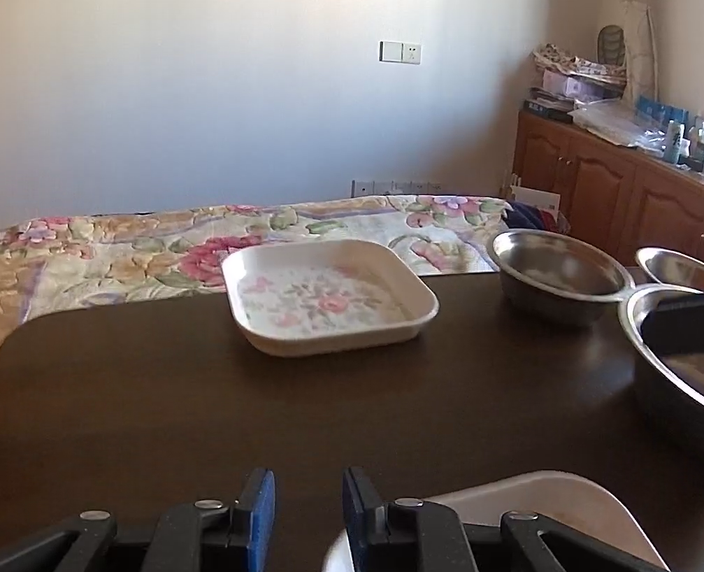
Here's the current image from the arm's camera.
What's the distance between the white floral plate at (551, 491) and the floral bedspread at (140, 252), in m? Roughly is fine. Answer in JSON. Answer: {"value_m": 1.1}
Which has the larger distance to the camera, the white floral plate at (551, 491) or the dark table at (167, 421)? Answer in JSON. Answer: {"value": "dark table"}
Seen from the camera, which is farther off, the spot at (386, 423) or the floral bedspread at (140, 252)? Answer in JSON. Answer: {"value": "floral bedspread at (140, 252)"}
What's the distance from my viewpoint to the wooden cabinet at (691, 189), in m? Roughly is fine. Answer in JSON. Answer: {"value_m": 1.3}
